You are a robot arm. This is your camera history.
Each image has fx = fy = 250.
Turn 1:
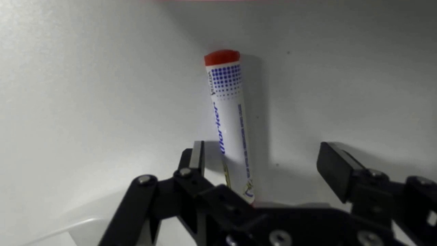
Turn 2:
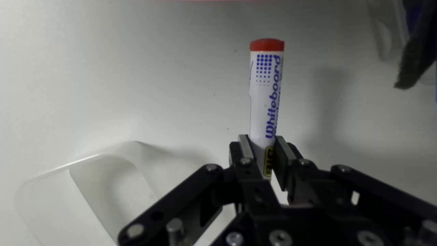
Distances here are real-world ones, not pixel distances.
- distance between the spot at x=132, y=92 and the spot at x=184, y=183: 15 cm.
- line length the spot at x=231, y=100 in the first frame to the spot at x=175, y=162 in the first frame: 6 cm.
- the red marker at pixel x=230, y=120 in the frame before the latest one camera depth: 16 cm.
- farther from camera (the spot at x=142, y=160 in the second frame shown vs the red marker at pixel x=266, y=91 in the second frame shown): The spot at x=142, y=160 in the second frame shown.
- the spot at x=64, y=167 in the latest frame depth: 25 cm.
